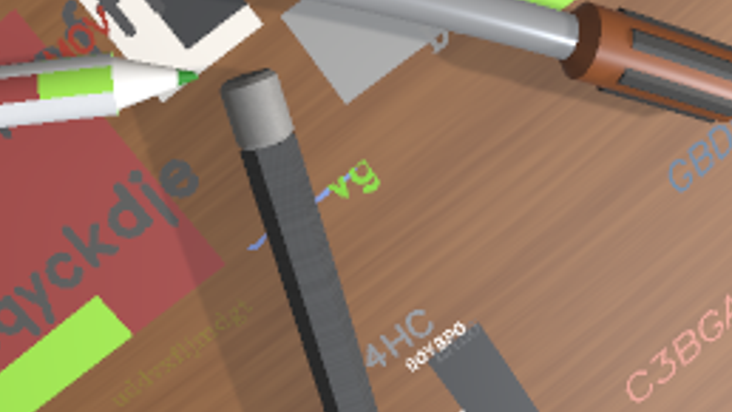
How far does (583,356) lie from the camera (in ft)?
0.586

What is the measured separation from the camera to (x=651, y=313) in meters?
0.180

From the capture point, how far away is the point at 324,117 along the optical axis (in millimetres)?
151

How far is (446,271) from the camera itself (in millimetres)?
165

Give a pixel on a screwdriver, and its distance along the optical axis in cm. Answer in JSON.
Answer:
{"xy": [580, 38], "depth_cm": 14.5}

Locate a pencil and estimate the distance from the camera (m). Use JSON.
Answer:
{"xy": [316, 291], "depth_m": 0.149}

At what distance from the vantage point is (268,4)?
0.143m

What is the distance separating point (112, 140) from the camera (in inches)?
5.62
